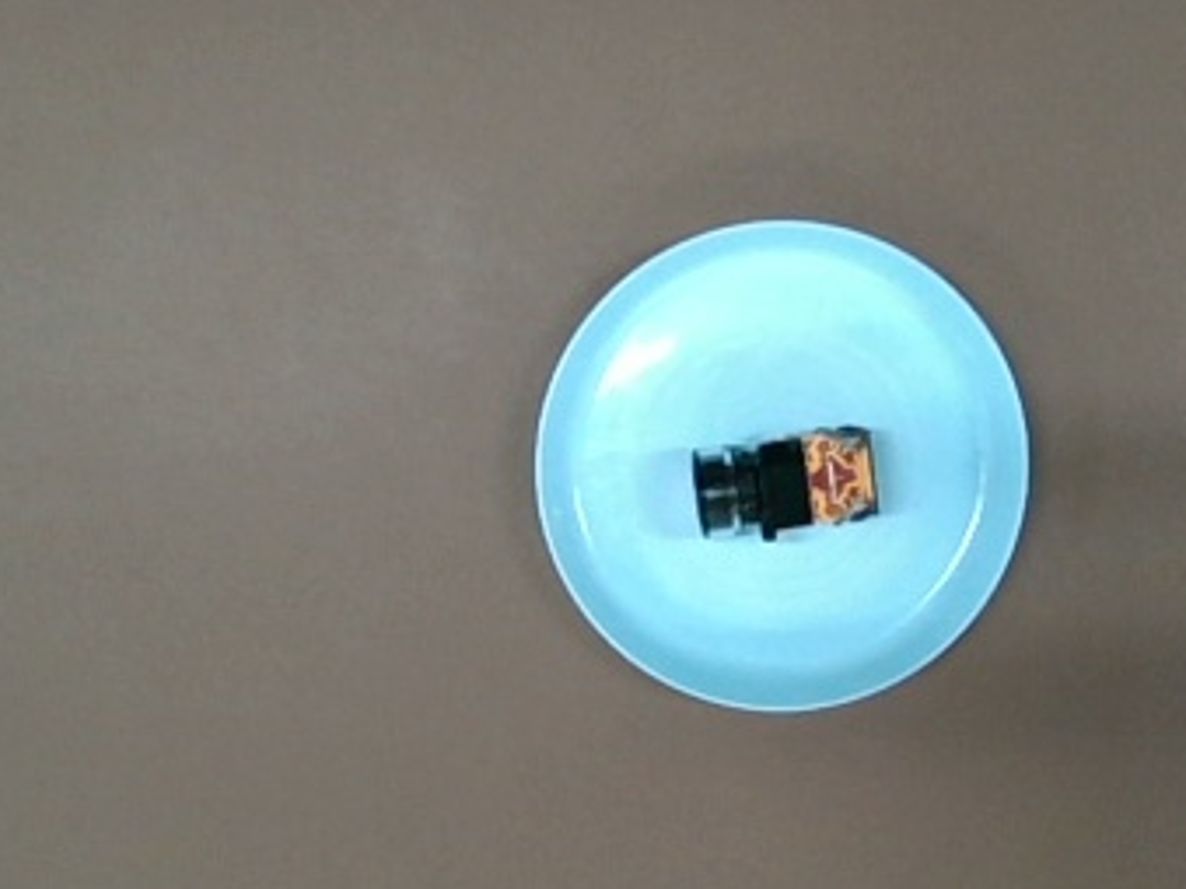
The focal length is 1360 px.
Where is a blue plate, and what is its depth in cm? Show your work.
Position in the image: (764, 330)
Edges: (537, 465), (1026, 465)
Size in the image = 1026 − 537 = 489 px
Physical size ≈ 18.6 cm
Distance from the camera = focal length × physical size / size in the image = 1360 × 18.6 / 489 = 51.7 cm
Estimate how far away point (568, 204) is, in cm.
53.0
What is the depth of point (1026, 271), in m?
0.521
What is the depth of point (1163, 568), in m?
0.529
